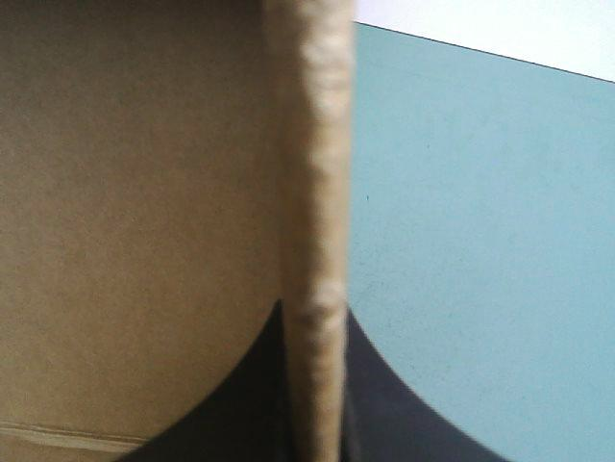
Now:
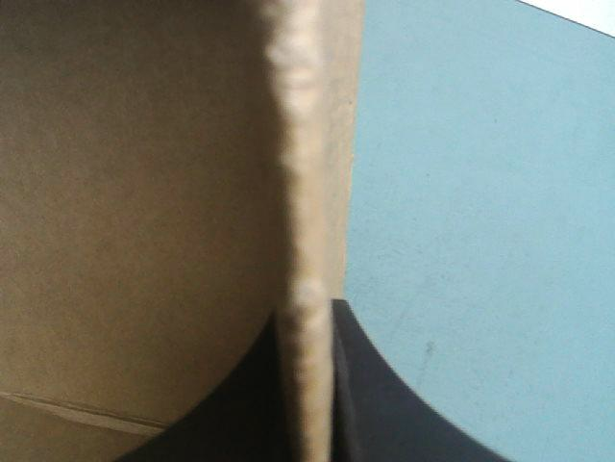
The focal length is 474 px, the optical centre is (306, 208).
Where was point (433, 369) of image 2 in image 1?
hidden
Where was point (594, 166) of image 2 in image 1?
[523, 177]
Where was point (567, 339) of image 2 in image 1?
[502, 335]
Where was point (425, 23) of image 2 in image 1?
[363, 70]
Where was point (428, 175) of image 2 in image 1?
[367, 196]
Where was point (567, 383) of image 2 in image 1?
[504, 377]
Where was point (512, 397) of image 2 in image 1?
[449, 391]
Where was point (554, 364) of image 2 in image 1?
[490, 359]
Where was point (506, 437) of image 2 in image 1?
hidden
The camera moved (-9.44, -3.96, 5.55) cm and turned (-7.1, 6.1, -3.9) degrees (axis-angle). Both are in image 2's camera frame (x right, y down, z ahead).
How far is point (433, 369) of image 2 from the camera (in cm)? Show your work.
Same point in image 1: hidden, so can't triangulate
Estimated depth: about 37.7 cm
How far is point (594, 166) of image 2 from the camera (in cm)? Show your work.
Same point in image 1: (523, 177)
Lens distortion: small
Corrected for the turn = (523, 177) rotated by (7.1, -6.1, 3.9) degrees = (471, 133)
Shift in x = 471 - 594 = -123 px
Pixels from centre = 471 - 306 = 165 px
Depth = (focal length * move right - pixels from centre * move ahead) / shift = (474 * (-9.44) - 165 * 5.55) / (-123) = (-4474.56 - 915.75) / (-123) = -5390.31 / (-123) = 43.8 cm
